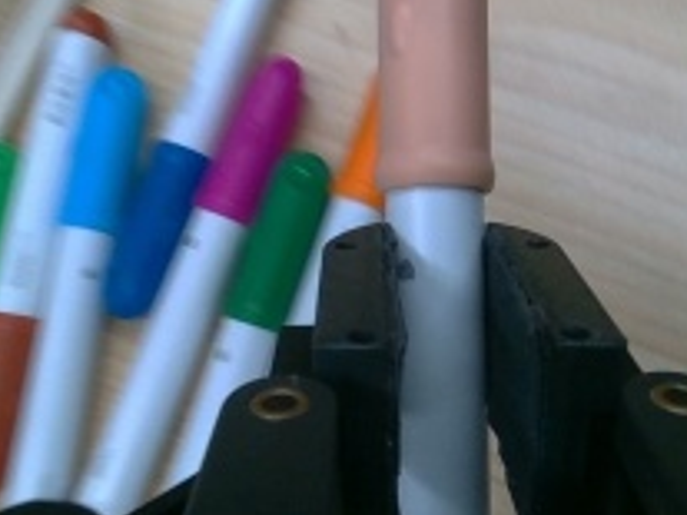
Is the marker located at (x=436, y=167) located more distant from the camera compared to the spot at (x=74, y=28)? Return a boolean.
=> false
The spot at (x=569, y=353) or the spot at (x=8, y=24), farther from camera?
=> spot at (x=8, y=24)
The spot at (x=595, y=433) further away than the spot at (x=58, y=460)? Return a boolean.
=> false
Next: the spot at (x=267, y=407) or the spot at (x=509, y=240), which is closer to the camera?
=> spot at (x=267, y=407)
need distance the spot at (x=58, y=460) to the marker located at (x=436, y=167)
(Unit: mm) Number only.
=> 135
